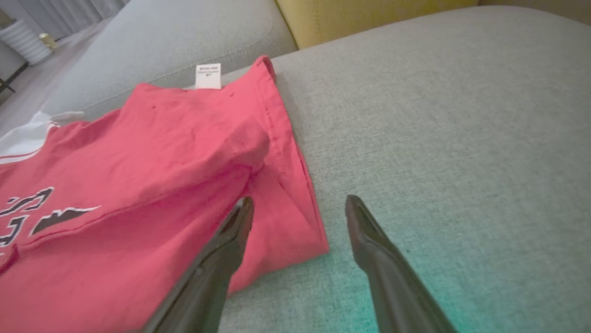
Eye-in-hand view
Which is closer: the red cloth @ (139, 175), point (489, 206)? point (489, 206)
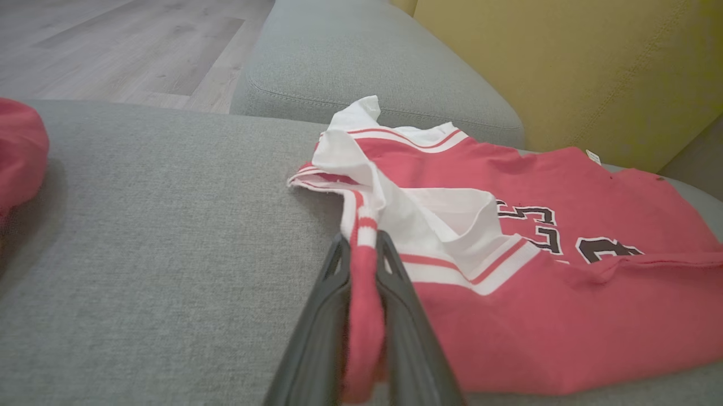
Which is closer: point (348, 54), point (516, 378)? point (516, 378)
